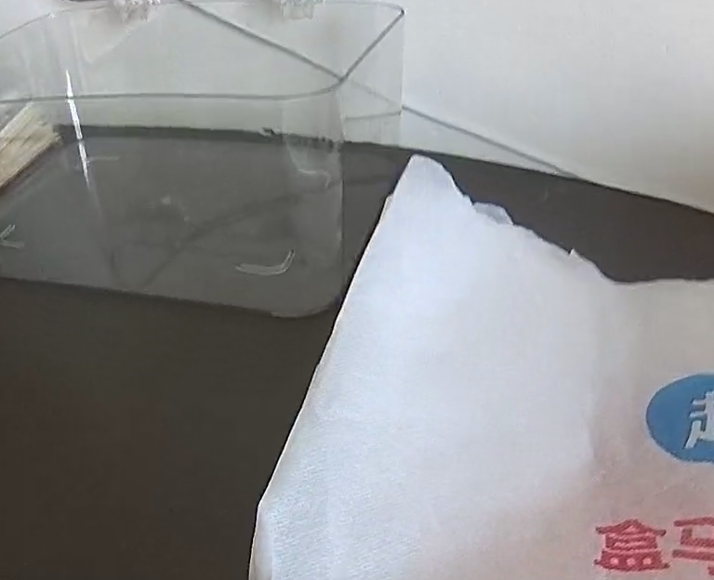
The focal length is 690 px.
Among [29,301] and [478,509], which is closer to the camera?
[478,509]

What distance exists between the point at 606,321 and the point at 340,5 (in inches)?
9.44

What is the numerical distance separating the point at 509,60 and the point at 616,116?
7.1cm

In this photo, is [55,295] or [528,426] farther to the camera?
[55,295]

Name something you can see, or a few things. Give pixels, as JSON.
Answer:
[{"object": "clear box", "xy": [129, 193]}]

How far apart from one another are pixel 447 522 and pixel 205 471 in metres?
0.09

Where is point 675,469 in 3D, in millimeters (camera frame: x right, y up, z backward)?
(117, -59, -224)

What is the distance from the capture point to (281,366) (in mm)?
270

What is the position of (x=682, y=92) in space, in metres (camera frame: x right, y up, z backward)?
(0.193, 0.125, -0.367)

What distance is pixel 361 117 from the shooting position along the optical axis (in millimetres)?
287

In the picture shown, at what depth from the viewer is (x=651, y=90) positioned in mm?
373

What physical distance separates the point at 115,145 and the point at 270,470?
0.14 meters

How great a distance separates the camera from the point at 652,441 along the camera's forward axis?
0.23 metres

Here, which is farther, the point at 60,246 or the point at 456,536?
the point at 60,246

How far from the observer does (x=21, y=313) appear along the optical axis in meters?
0.30

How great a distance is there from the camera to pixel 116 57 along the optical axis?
0.44 meters

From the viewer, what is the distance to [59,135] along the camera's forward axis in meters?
0.26

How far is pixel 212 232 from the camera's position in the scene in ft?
0.91
